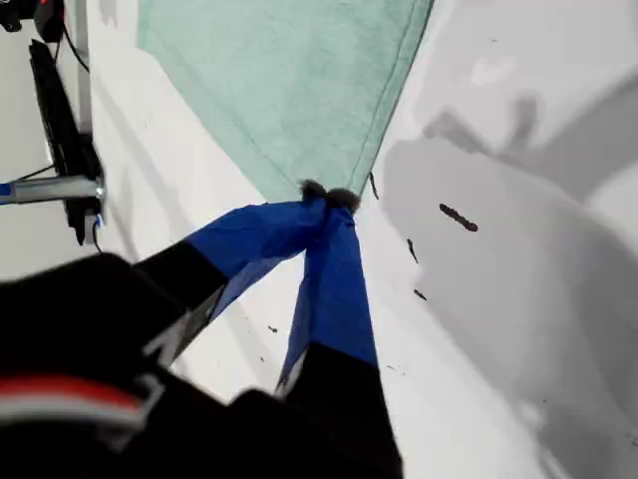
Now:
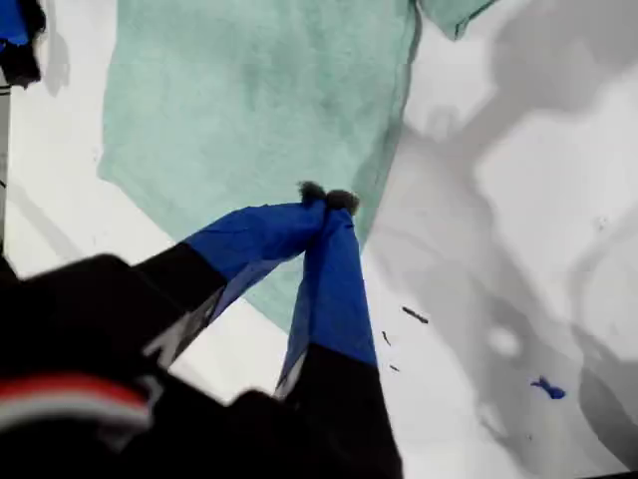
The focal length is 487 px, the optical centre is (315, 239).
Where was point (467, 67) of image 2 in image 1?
out of view
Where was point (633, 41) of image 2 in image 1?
out of view
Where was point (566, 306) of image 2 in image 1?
out of view
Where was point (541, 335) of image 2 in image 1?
out of view
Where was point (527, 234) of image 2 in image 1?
out of view
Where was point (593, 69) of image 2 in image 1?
out of view
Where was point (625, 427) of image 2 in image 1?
out of view
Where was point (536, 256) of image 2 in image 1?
out of view
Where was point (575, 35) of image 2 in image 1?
out of view
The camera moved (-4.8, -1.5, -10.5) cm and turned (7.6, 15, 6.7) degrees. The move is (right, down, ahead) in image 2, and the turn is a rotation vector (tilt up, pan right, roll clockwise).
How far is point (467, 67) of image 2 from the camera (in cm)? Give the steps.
Match in image 1: out of view, so can't triangulate
Depth ≈ 21.4 cm
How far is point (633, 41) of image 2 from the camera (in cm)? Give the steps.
Match in image 1: out of view, so can't triangulate
Depth ≈ 17.6 cm
